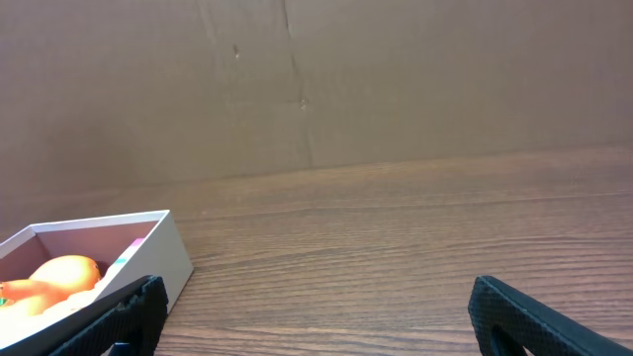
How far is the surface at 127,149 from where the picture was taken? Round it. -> Somewhere near 0.68 meters.
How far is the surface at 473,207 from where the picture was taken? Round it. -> Somewhere near 0.44 meters.
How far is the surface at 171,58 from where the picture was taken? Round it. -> Somewhere near 0.58 meters.
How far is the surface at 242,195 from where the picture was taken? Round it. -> Somewhere near 0.59 meters.
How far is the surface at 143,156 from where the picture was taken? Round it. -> Somewhere near 0.68 meters.
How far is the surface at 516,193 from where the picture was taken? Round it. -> Somewhere near 0.46 meters.
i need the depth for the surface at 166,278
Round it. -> Approximately 0.36 meters.
